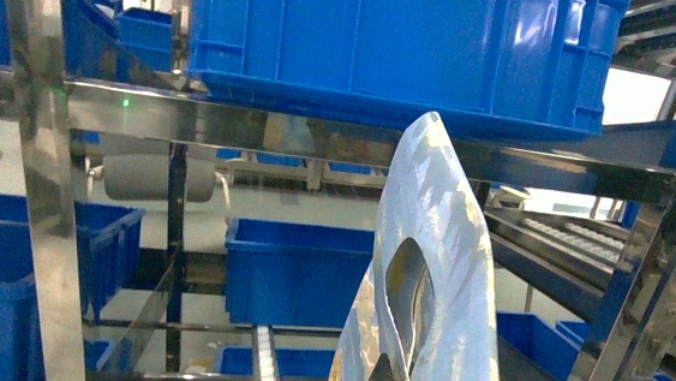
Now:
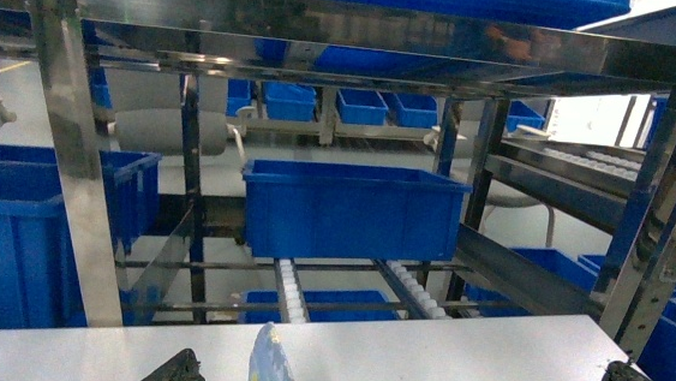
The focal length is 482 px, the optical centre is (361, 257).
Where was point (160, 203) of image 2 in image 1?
[140, 258]
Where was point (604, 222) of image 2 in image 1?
[579, 309]
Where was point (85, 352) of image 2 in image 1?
out of view
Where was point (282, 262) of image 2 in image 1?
[260, 330]
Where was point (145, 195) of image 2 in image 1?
[126, 253]
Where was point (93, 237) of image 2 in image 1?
[62, 330]
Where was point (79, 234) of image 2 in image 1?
[49, 327]
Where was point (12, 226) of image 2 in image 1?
out of view
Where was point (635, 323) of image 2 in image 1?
out of view
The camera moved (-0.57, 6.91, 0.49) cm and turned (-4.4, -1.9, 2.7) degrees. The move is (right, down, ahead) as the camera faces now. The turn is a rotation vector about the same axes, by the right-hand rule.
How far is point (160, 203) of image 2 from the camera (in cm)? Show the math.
In image 1: (140, 258)
Lens distortion: small
With the camera's turn undone = (140, 258) rotated by (4.4, 1.9, -2.7) degrees = (158, 231)
Shift in y = 231 - 203 = 28 px
Pixels from centre = 231 - 257 = -26 px
Depth = (focal length · move down - pixels from centre · move ahead) / shift = (482 · 6.91 - (-26) · 0.49) / 28 = (3330.62 - (-12.74)) / 28 = 3343.36 / 28 = 119.4 cm
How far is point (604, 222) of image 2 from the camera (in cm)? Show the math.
In image 1: (579, 309)
Lens distortion: small
With the camera's turn undone = (579, 309) rotated by (4.4, 1.9, -2.7) degrees = (599, 262)
Shift in y = 262 - 222 = 40 px
Pixels from centre = 262 - 257 = 5 px
Depth = (focal length · move down - pixels from centre · move ahead) / shift = (482 · 6.91 - 5 · 0.49) / 40 = (3330.62 - 2.45) / 40 = 3328.17 / 40 = 83.2 cm
